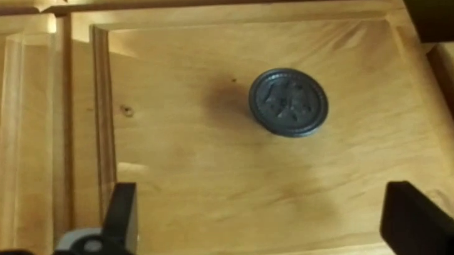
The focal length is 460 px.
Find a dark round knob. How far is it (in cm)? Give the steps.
Pixel: (289, 106)
Edges: (249, 102), (328, 102)
Size in pixels = 328 − 249 = 79 px
Real size ≈ 3.1 cm
Depth = focal length × real size ÷ size in pixels = 460 × 3.1 ÷ 79 = 18.1 cm
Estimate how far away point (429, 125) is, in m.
0.202
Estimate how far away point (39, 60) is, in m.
0.209
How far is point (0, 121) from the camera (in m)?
0.189
